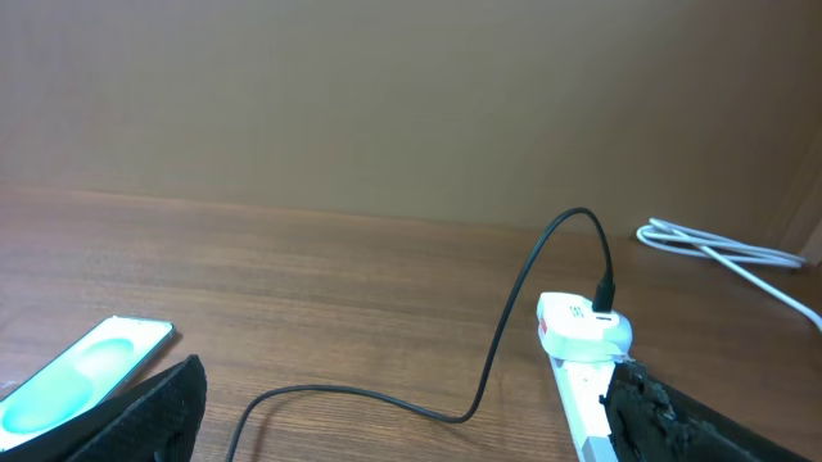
How far am I from the phone at x=107, y=357, measured at the fingertips?
A) 62.7 cm B) 113.1 cm C) 34.7 cm
-> C
